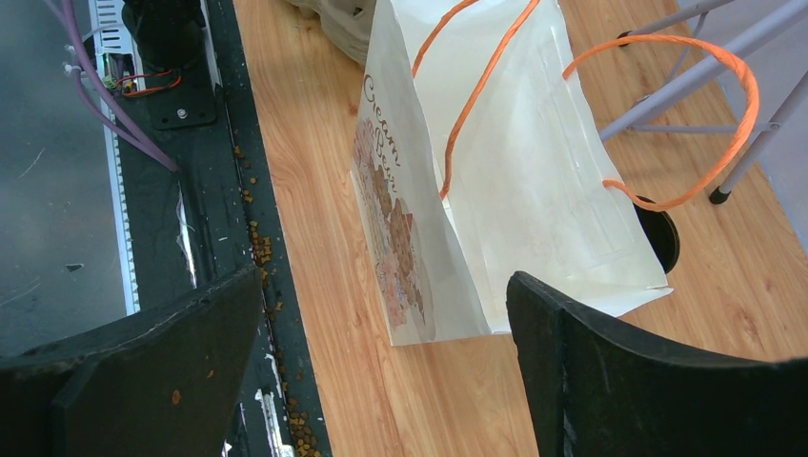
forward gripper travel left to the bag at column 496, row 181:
19 cm
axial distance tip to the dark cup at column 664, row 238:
19 cm
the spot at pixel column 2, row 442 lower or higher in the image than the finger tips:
Lower
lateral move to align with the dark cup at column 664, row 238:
29 cm to the right
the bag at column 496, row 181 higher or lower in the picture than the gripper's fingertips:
Higher
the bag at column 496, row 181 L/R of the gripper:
Right
